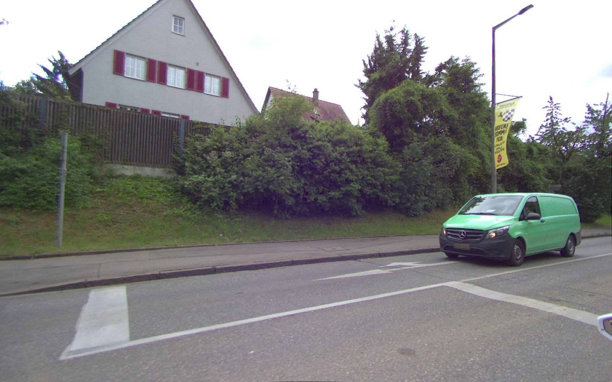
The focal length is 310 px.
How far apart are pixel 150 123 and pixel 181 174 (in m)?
2.61

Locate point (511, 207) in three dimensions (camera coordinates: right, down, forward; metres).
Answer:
(6.40, 0.42, 9.90)

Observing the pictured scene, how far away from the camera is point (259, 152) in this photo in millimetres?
12057

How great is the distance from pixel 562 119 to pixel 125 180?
34.7m

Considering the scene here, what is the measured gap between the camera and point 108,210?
949 centimetres

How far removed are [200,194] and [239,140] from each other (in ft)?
8.78

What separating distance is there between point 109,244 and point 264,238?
4.17 metres

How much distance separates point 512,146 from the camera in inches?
944

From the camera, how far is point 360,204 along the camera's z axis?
15053mm

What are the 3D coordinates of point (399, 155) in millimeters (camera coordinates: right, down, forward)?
(4995, -2009, 17240)

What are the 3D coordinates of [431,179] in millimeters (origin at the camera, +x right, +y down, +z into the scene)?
(6955, -753, 17674)

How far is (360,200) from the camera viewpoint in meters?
14.3

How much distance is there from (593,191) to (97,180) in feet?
108

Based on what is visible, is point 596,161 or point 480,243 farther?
point 596,161

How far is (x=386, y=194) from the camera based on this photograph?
14.6 metres

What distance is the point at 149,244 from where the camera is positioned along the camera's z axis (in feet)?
27.2

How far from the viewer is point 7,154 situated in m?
9.80

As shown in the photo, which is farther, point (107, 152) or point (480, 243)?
point (107, 152)

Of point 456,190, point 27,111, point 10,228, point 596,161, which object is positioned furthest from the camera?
point 596,161

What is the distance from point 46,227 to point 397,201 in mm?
14010

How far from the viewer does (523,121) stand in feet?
83.9

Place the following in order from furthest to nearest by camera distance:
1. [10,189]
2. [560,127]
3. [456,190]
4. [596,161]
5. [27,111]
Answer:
[560,127] > [596,161] > [456,190] > [27,111] > [10,189]

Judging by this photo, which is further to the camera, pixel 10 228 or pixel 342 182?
pixel 342 182
